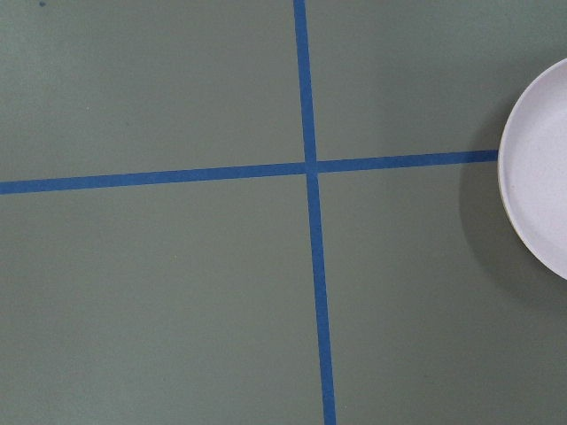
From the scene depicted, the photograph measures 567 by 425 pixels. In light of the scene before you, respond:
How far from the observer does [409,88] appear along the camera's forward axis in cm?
35.3

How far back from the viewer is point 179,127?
0.347 m

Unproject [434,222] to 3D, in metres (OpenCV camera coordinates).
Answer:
(0.130, 0.007, 0.353)

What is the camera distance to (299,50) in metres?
0.351

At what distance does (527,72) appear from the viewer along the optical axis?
1.171ft

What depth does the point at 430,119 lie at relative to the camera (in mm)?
354

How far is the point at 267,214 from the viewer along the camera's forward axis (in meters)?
0.348

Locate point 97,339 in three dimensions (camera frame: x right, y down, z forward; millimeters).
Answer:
(-155, 104, 342)

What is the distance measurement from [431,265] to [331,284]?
0.285ft

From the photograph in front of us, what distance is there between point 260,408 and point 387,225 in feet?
0.618

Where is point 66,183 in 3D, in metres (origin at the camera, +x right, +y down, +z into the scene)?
(-0.182, -0.026, 0.343)

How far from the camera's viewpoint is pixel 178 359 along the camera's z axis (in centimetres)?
34.4

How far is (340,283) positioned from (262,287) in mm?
66

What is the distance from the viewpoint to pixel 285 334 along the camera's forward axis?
34.7 centimetres

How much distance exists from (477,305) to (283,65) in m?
0.265

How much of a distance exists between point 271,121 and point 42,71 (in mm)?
196

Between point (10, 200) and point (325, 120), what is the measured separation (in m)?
0.272

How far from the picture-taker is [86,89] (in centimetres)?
34.5
